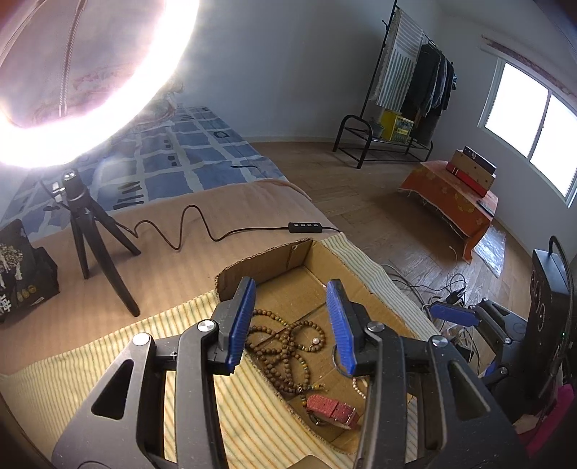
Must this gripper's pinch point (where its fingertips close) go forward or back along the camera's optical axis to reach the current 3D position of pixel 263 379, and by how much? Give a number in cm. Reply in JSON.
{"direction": "forward", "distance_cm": 4.2}

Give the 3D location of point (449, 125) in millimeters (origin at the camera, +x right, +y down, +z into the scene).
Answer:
(2115, -1354, 2137)

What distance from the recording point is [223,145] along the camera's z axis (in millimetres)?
755

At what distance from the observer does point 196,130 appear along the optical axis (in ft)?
2.780

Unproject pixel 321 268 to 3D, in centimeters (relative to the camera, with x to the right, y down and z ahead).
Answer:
(5.1, 6.3, 33.9)

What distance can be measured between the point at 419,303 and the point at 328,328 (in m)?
0.709

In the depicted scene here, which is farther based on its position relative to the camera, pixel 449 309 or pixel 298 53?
pixel 298 53

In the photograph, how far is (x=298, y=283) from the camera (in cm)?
33.7

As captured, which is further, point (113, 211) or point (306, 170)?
point (306, 170)

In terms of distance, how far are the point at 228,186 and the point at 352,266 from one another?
33.3 centimetres

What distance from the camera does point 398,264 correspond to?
3.066 ft

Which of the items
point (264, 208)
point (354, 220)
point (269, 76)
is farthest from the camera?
point (269, 76)

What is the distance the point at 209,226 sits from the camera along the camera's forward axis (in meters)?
0.404

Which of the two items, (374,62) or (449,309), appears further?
(374,62)

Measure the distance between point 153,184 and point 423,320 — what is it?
68.0 cm

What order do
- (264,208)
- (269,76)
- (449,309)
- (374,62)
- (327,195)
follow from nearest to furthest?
1. (449,309)
2. (264,208)
3. (327,195)
4. (269,76)
5. (374,62)

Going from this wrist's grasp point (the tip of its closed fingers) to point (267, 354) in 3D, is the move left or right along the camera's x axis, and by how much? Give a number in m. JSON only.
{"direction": "left", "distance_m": 0.026}

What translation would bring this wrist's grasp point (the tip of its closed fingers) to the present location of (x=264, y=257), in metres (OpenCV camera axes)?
(-0.032, 0.005, 0.165)

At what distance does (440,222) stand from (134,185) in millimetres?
1765

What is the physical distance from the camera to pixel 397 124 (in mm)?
1741

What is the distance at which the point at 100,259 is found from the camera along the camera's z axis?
0.199m

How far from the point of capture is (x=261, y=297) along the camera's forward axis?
0.999 ft

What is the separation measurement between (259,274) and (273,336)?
0.090 metres

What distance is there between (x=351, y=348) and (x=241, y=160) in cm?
68.2

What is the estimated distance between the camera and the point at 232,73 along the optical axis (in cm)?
122.4

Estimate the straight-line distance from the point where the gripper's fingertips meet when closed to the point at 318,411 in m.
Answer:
0.149

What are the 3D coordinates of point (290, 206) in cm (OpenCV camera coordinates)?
(0.5, -4.7, 50.8)
